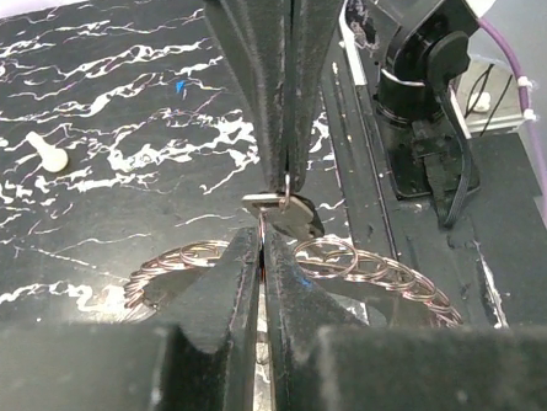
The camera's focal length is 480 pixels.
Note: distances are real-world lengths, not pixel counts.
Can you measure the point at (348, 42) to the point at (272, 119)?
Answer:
Straight line: 39.5 cm.
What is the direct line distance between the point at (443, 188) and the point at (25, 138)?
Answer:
I get 41.9 cm.
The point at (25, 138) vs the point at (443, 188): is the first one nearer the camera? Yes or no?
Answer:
No.
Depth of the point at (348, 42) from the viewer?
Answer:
The point at (348, 42) sits about 50.4 cm away.
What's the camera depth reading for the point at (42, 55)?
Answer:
It's 55.6 cm away.
